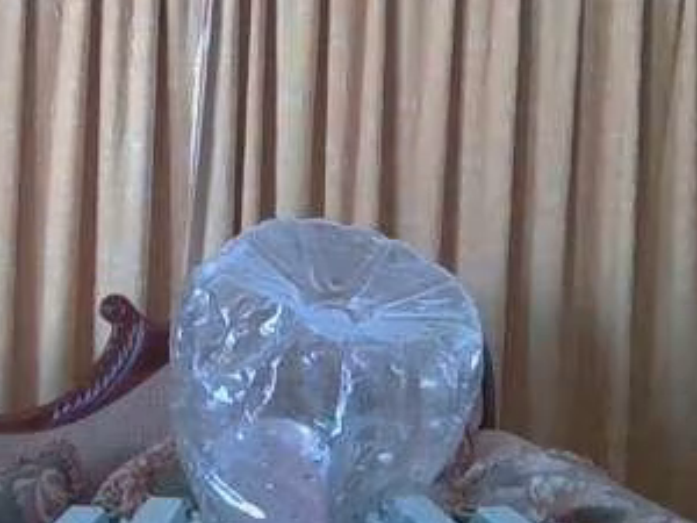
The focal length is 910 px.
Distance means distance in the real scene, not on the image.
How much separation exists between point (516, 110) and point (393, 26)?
0.415m

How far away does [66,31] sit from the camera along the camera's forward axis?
7.846ft

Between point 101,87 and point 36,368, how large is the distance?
786 mm

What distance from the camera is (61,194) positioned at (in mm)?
2382

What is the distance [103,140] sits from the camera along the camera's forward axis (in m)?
2.411

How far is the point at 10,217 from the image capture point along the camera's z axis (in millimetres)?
2356

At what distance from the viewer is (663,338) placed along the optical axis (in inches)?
106.33

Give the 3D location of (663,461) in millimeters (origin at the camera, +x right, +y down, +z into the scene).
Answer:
(880, 568, 2688)

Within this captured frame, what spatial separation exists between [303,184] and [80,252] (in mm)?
640

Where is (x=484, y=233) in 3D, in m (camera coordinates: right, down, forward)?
(0.369, -0.076, 2.606)

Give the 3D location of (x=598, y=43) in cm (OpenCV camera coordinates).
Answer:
(69.3, -61.4, 268.6)

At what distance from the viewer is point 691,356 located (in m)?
2.705

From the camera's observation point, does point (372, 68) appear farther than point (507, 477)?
Yes

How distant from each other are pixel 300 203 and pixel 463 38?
663mm

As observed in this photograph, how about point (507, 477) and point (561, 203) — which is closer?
point (507, 477)

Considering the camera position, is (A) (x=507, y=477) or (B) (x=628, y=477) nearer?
(A) (x=507, y=477)

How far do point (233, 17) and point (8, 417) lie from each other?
4.068ft

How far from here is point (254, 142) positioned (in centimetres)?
249.7

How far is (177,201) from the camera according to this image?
7.995 ft

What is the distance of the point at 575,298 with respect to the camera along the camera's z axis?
8.757ft

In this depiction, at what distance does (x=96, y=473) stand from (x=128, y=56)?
1.187 metres
